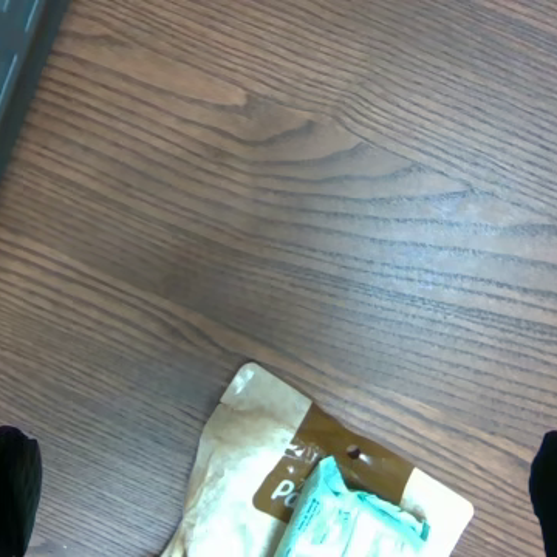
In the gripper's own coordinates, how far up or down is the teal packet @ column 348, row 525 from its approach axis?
down 14.6cm
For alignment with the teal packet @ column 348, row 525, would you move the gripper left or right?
right
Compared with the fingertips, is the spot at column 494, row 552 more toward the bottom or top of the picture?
bottom
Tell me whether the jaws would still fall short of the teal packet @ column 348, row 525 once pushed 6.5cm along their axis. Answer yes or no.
yes
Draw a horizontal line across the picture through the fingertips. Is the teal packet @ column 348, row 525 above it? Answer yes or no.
no
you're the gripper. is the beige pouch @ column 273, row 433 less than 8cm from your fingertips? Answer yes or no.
no
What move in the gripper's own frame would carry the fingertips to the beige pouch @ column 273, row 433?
left 0.1cm, down 11.7cm, forward 13.1cm
